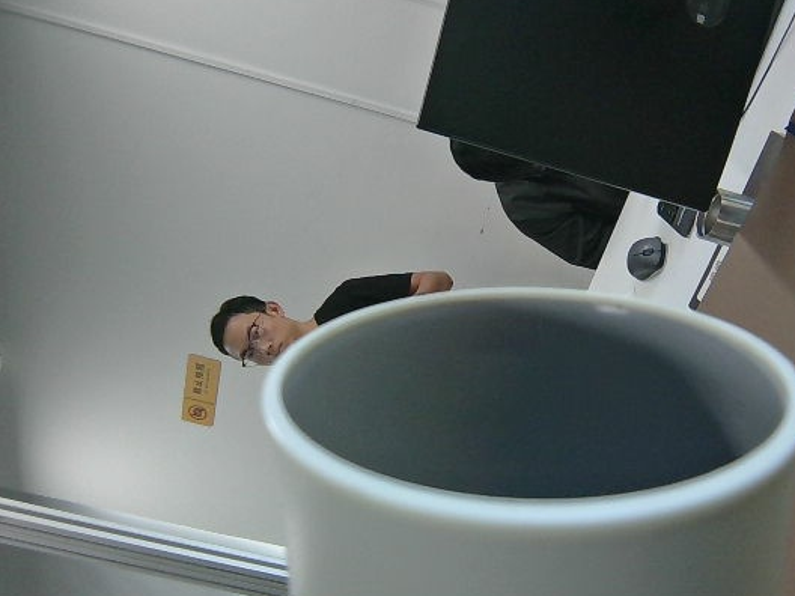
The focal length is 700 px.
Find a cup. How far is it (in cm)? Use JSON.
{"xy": [535, 476], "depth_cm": 15.0}
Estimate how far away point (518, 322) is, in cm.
14.6
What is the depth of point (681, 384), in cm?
13.5
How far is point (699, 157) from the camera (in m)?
0.716
